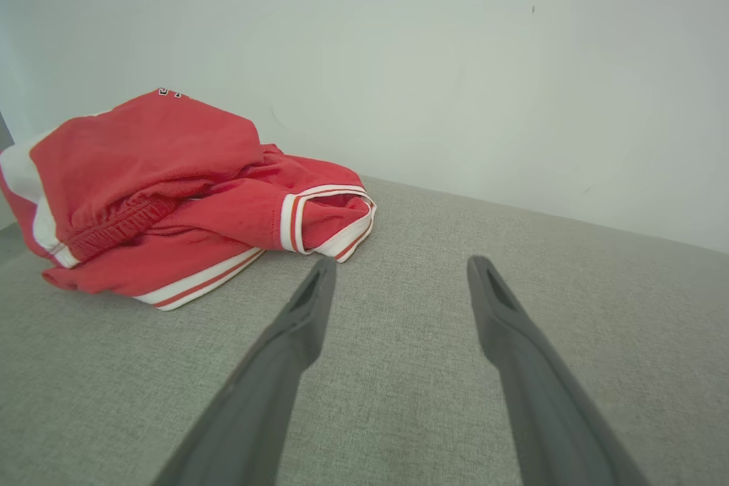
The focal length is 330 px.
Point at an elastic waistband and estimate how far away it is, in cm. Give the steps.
Position in the image: (111, 229)
Opposite edges: (74, 254), (165, 197)
Size in pixels = √((165 − 74)² + (254 − 197)²) = 107 px
Physical size ≈ 6.9 cm
Depth = focal length × physical size ÷ size in pixels = 330 × 6.9 ÷ 107 = 21.3 cm
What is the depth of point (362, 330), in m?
0.23
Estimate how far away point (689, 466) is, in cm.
18.0
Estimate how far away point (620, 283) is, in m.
0.31
